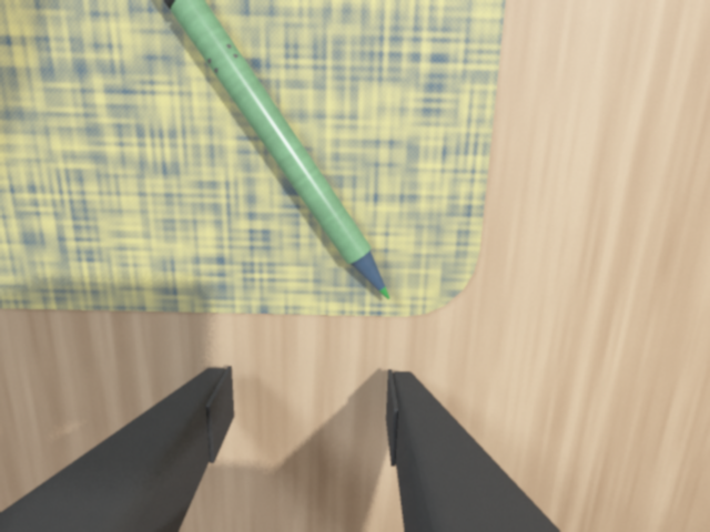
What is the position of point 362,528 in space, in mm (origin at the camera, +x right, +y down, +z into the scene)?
(2, 79, 137)

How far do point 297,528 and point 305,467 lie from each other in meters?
0.022

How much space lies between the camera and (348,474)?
132 mm

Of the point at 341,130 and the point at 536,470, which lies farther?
the point at 536,470

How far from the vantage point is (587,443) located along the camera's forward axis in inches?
5.09

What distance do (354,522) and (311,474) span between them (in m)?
0.021

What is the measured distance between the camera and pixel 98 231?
0.110 meters

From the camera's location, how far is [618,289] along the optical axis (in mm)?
116

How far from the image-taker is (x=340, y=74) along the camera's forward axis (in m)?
0.101

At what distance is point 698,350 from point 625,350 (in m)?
0.020

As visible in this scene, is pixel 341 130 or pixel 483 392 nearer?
pixel 341 130

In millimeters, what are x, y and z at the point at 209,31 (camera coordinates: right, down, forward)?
(-29, -47, 92)

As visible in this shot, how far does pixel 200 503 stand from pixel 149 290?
2.62 inches

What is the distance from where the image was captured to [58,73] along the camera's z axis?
10.0 centimetres

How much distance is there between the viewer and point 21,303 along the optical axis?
0.115 meters

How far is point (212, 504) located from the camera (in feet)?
0.440

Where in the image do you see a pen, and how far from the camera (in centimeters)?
(275,134), 9.8 centimeters

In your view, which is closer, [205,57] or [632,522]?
[205,57]
